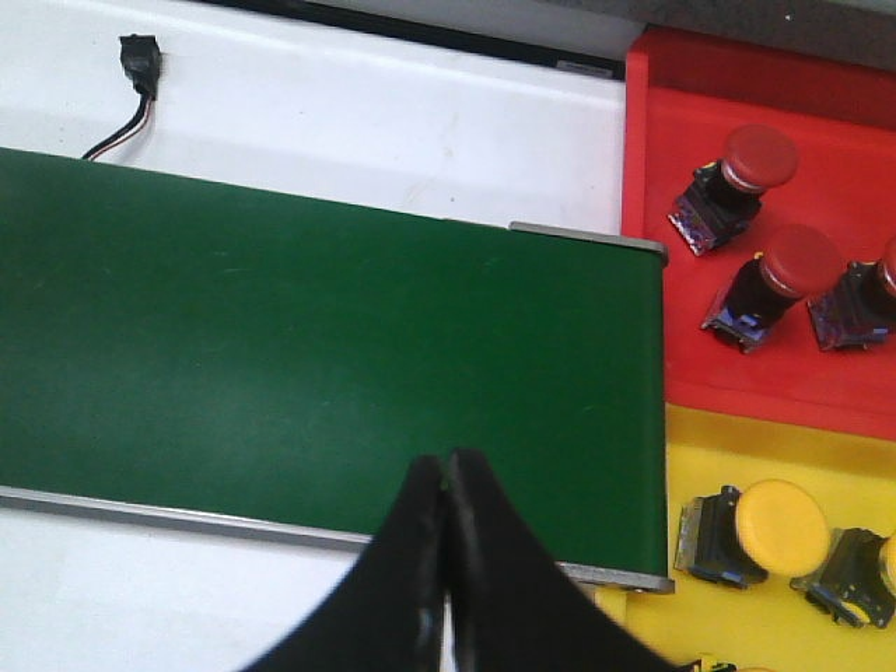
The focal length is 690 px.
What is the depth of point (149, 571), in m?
0.319
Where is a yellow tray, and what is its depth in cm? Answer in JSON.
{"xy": [763, 626], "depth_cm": 33.4}
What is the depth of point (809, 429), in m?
0.346
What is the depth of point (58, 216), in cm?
31.0
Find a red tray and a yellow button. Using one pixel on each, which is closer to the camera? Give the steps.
Red tray: at (697, 87), depth ≈ 46.2 cm
Yellow button: at (781, 525), depth ≈ 27.8 cm
Depths: 27.8 < 46.2
Closer: yellow button
